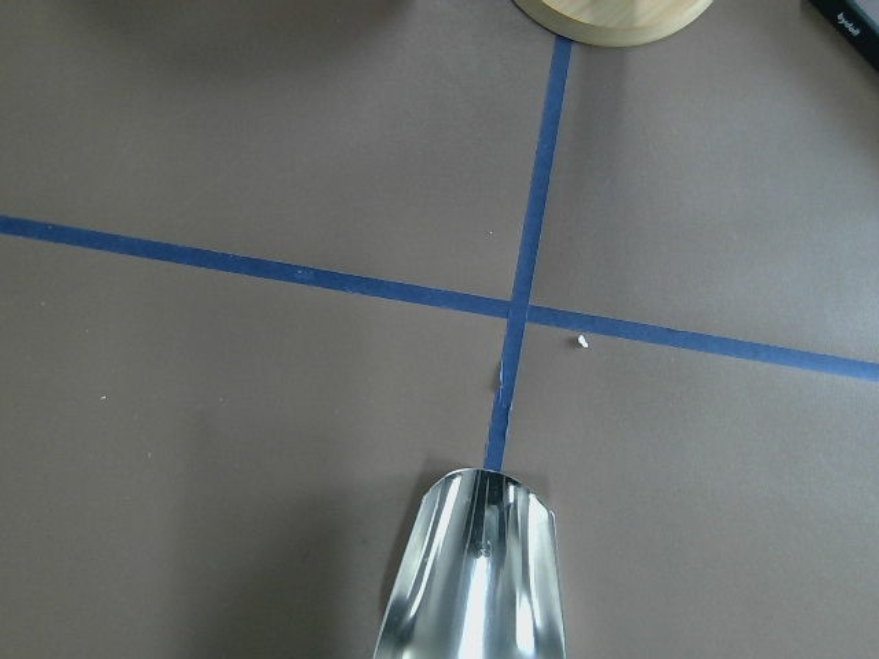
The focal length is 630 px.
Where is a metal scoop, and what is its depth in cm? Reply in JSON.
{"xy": [474, 596], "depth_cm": 32.5}
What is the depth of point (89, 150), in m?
0.346
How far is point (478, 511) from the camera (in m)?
0.337
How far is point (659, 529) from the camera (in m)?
0.354
